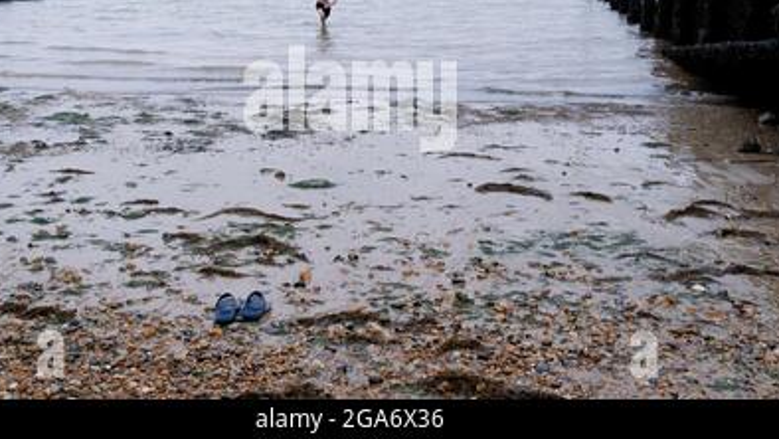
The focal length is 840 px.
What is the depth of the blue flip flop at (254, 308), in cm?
475.0
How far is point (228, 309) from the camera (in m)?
4.711
